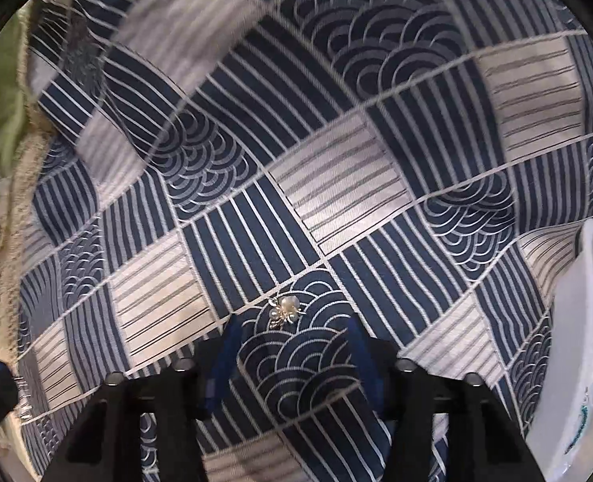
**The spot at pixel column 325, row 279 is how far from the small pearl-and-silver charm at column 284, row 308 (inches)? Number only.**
1.2

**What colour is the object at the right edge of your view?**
The object at the right edge is white.

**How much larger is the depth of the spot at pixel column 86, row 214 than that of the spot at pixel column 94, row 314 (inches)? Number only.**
1.5

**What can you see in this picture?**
A small shiny ornament with a pearl-like bead lies on a patterned patchwork-style cloth between your two dark gripper fingers, with part of a white object at the right edge.

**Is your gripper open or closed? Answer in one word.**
Open

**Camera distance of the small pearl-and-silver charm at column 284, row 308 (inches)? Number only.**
5.5

